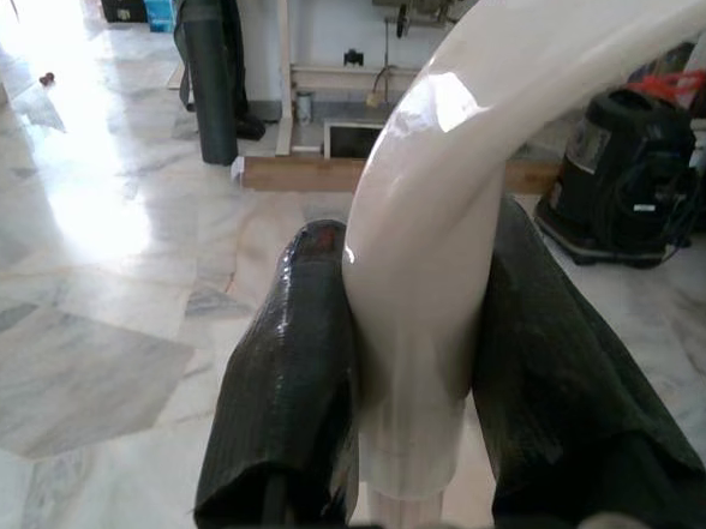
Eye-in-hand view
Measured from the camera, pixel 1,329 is 101 centimetres away.
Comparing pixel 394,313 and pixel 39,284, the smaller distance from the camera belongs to pixel 394,313.
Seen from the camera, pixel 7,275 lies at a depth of 114 centimetres.
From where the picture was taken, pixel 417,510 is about 10 centimetres away.
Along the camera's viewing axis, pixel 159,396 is 91 centimetres out.
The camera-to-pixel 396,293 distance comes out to 6 centimetres.
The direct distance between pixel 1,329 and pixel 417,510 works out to 118 centimetres.
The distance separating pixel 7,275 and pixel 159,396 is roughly 56 centimetres.
